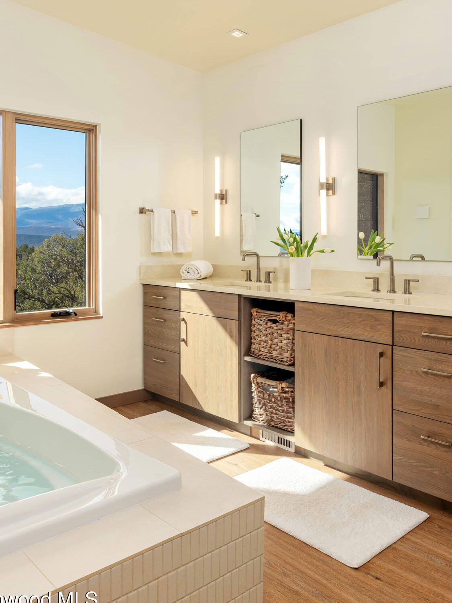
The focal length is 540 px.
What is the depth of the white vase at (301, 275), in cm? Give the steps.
Opposite edges: (299, 257), (299, 290)
Actual size ≈ 19.7 cm
Apparent size = 290 - 257 = 33 px
Depth = focal length · actual size / apparent size = 540 · 19.7 / 33 = 322.4 cm
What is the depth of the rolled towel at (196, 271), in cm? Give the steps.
Opposite edges: (179, 271), (212, 268)
Actual size ≈ 25.2 cm
Apparent size = √((212 - 179)² + (271 - 268)²) = 33 px
Depth = focal length · actual size / apparent size = 540 · 25.2 / 33 = 412.4 cm
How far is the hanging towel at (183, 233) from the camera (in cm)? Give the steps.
Opposite edges: (181, 209), (182, 253)
Actual size ≈ 33.5 cm
Apparent size = √((182 - 181)² + (253 - 209)²) = 44 px
Depth = focal length · actual size / apparent size = 540 · 33.5 / 44 = 411.1 cm
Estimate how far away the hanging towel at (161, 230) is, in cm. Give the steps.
Opposite edges: (160, 208), (160, 252)
Actual size ≈ 32.9 cm
Apparent size = 252 - 208 = 44 px
Depth = focal length · actual size / apparent size = 540 · 32.9 / 44 = 403.8 cm
